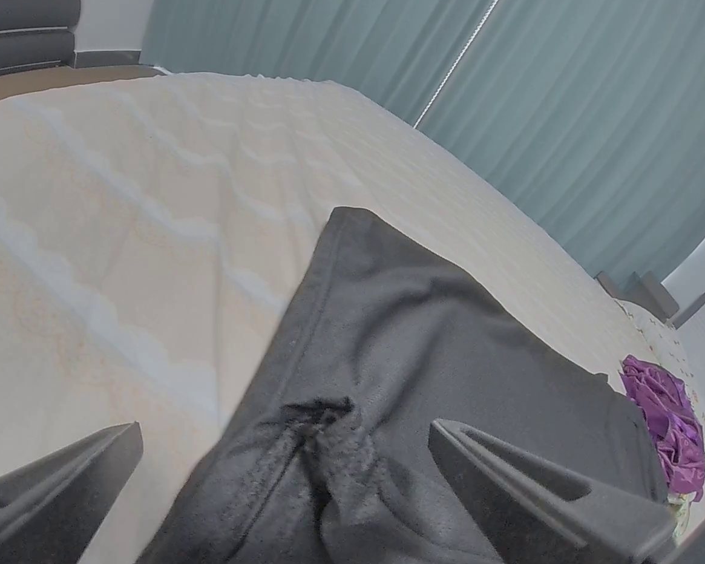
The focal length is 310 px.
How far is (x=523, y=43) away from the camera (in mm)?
1099

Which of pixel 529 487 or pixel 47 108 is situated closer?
pixel 529 487

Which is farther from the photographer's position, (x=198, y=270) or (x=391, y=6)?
(x=391, y=6)

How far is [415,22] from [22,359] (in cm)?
164.1

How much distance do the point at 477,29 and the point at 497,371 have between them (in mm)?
1512

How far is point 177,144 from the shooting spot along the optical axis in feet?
0.68

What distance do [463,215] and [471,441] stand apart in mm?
487

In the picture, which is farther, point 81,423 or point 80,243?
point 80,243

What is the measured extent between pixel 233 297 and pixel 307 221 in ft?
0.33

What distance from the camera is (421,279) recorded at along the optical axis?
244 millimetres

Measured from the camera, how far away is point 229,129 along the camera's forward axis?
0.27 metres

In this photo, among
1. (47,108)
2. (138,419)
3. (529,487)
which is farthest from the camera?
(47,108)

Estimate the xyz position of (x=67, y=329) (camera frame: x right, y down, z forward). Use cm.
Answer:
(-10.7, 1.9, 8.7)

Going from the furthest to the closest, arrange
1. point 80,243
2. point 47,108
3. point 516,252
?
1. point 516,252
2. point 47,108
3. point 80,243

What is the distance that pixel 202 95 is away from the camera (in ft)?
0.97

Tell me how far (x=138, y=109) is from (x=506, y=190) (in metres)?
1.61

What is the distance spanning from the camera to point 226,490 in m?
0.08

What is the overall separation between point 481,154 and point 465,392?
1.50 metres

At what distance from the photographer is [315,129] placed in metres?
0.41

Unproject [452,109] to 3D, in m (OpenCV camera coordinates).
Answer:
(0.487, -0.776, 1.333)

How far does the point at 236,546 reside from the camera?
7.2 cm

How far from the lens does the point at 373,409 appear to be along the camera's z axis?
0.14 metres

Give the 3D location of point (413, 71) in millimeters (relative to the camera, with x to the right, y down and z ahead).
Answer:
(311, -941, 1273)
